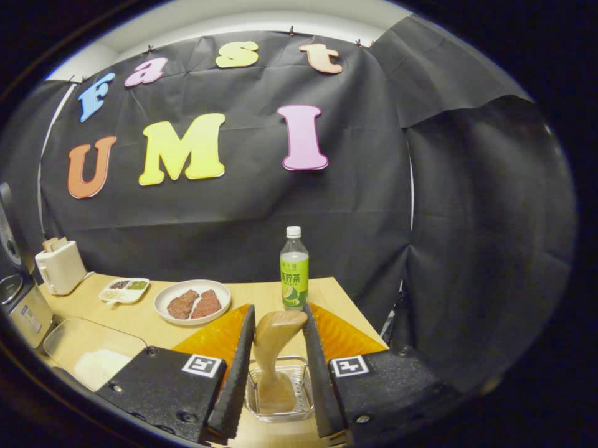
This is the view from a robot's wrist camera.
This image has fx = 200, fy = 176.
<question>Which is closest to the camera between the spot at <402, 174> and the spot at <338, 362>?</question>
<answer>spot at <338, 362></answer>
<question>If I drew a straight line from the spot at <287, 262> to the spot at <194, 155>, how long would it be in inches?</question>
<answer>22.3</answer>
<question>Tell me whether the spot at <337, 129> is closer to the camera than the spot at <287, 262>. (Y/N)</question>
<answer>N</answer>
